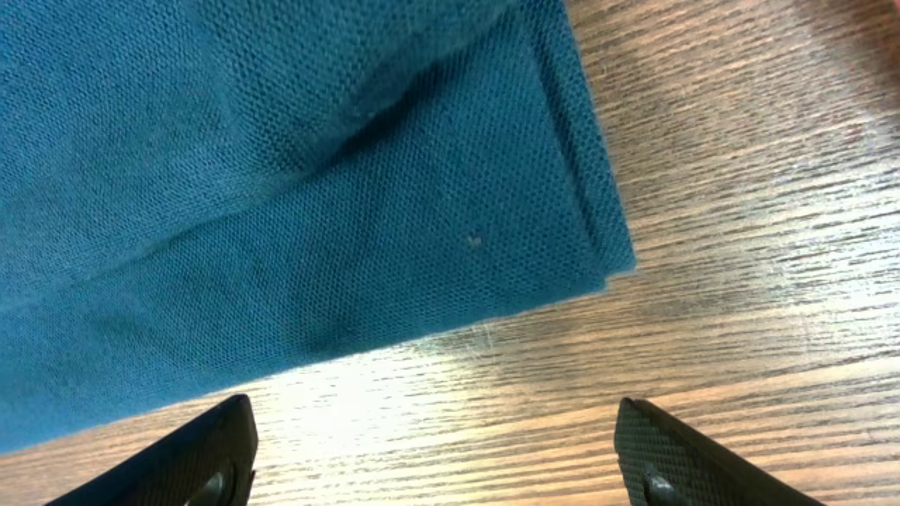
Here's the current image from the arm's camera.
### Tell the distance of the fingers tips to the blue cloth at pixel <307, 187>. Roughly is fine.
2in

